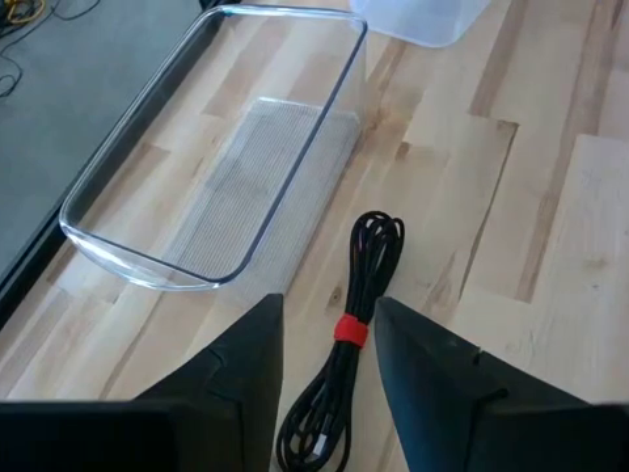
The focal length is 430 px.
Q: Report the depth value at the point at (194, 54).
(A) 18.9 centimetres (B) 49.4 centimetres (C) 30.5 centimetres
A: (B)
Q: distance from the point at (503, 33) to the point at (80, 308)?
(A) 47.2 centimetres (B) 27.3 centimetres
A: (A)
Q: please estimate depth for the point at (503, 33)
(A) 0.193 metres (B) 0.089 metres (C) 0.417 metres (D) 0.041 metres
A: (C)
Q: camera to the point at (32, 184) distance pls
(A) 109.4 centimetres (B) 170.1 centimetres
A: (B)
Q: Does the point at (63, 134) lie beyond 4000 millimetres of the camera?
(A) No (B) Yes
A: (A)
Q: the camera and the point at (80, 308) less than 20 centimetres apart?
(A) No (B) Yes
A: (A)
